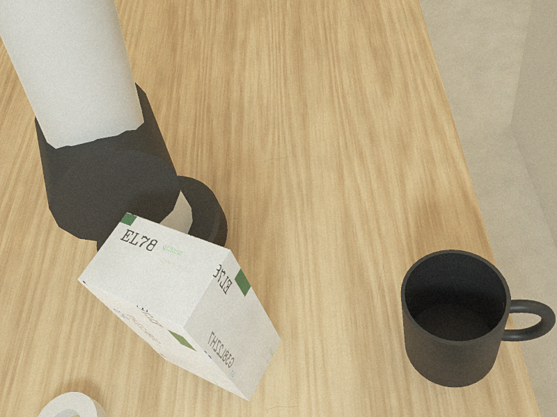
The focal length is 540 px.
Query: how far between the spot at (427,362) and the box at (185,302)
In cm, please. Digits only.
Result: 20.3
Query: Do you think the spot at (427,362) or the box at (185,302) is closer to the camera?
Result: box at (185,302)
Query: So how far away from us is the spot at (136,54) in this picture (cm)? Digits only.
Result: 83.7
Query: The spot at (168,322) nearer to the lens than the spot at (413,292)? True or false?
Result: True
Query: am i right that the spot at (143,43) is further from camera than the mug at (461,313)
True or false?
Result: True
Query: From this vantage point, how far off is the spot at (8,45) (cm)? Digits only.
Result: 37.6
